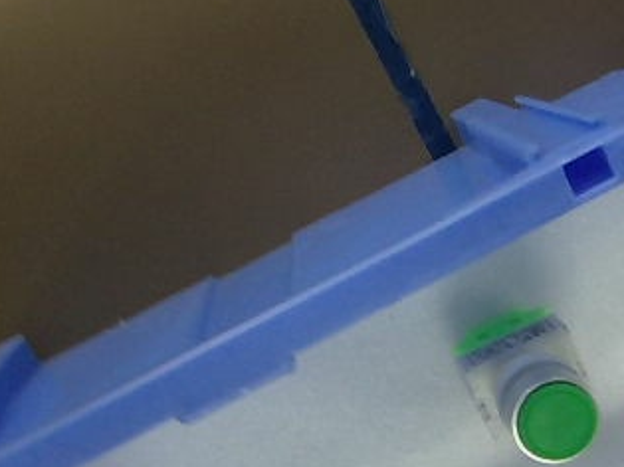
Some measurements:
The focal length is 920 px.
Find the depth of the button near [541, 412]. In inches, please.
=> About 12.1 in
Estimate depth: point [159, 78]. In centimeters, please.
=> About 33.3 cm
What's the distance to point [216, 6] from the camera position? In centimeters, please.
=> About 32.8 cm
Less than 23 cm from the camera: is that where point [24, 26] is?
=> Nope
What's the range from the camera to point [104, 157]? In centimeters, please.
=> About 33.8 cm
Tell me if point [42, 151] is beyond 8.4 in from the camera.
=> Yep
